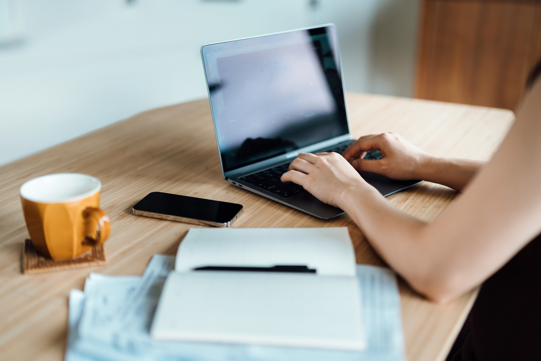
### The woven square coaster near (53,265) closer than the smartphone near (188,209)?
yes

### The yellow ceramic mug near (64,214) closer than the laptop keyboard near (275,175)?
yes

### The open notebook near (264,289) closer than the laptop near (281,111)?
yes

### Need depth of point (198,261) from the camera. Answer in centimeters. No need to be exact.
Point (198,261) sits about 69 centimeters away.

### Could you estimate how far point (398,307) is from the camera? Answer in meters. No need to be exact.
Approximately 0.64 meters.

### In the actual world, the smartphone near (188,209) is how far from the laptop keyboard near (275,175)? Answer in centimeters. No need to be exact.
Close to 17 centimeters.

